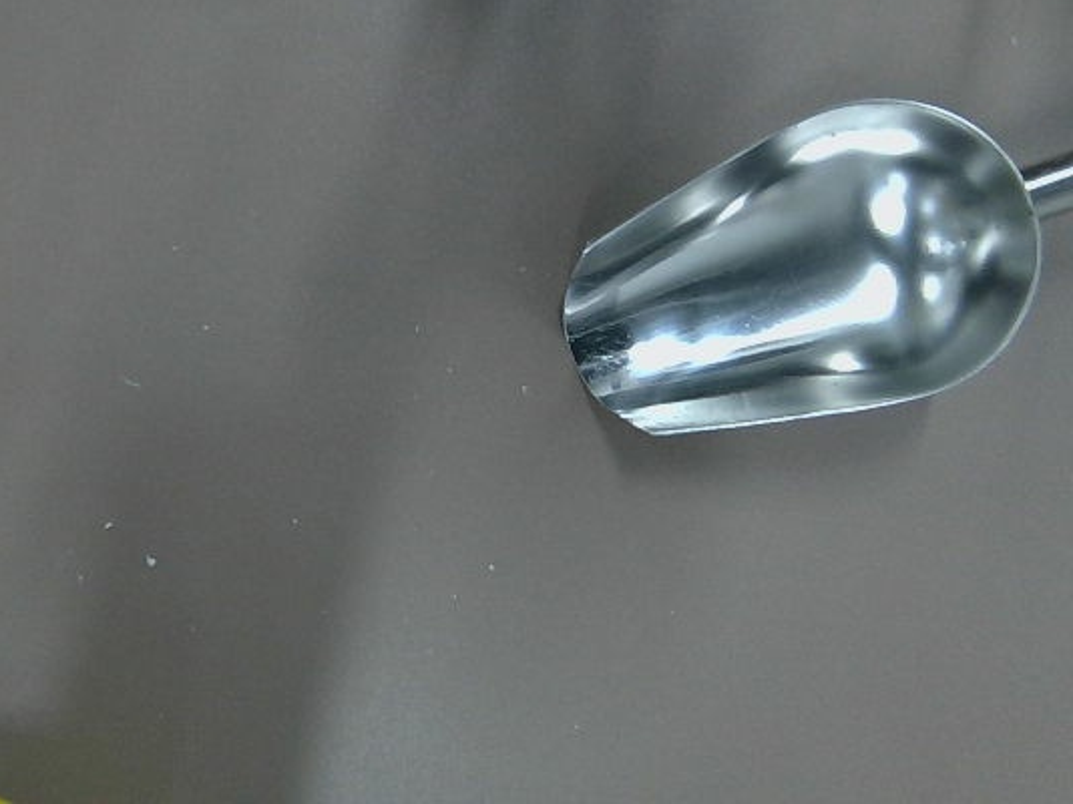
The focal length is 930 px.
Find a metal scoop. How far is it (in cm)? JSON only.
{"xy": [802, 272], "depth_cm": 31.3}
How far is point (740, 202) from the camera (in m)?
0.314
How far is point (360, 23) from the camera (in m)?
0.342
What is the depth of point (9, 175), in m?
0.334
